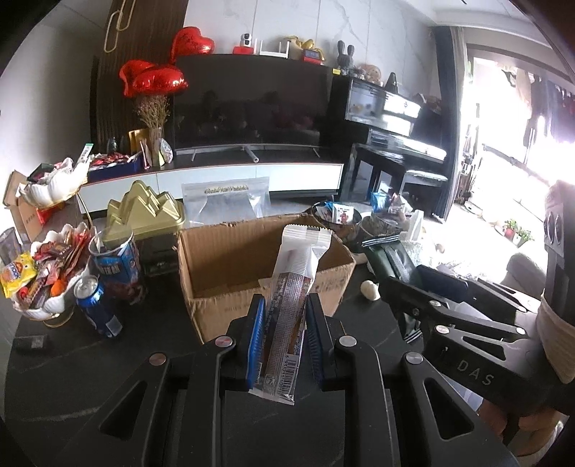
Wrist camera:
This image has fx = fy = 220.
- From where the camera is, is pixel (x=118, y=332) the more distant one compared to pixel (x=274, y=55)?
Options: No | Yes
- No
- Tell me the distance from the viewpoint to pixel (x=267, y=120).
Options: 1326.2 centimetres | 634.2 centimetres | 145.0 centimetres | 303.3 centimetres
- 145.0 centimetres
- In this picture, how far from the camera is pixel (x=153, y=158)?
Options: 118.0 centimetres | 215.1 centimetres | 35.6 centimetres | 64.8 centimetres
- 118.0 centimetres
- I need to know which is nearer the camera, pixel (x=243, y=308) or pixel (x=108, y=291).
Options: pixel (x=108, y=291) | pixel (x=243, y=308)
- pixel (x=243, y=308)
